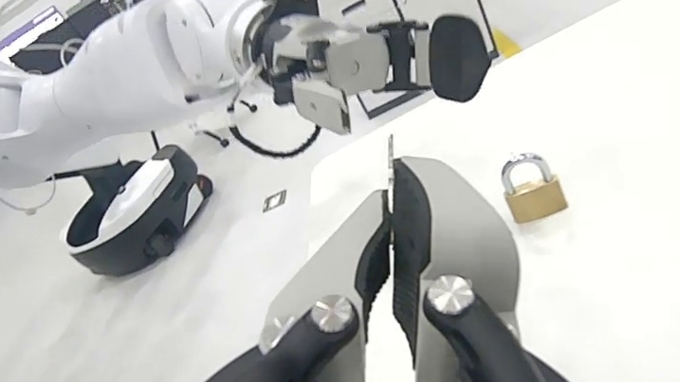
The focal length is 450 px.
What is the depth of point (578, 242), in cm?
33.6
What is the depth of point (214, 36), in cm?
36.6
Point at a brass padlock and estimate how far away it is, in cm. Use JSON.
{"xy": [537, 199], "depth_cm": 36.3}
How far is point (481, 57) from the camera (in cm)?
30.0
